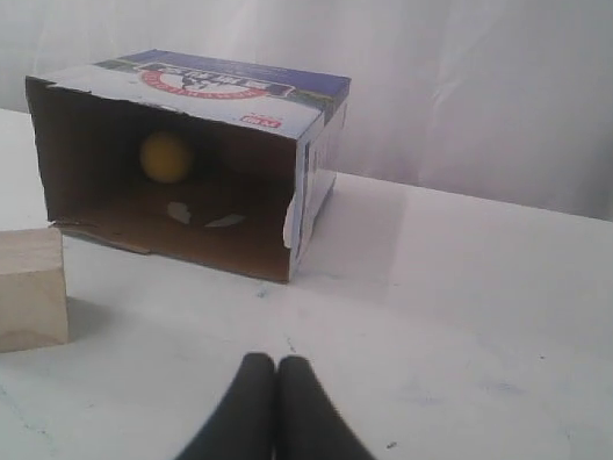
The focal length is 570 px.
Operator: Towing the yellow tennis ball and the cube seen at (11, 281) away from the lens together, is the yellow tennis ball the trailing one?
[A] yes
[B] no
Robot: [B]
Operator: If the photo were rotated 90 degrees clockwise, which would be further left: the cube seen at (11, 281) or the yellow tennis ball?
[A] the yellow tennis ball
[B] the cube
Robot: [B]
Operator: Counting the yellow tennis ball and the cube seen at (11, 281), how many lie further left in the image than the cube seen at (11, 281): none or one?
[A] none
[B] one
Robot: [A]
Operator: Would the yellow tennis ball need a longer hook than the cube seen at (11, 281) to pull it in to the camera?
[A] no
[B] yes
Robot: [B]
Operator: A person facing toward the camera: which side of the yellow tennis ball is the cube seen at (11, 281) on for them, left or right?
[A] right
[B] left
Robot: [A]
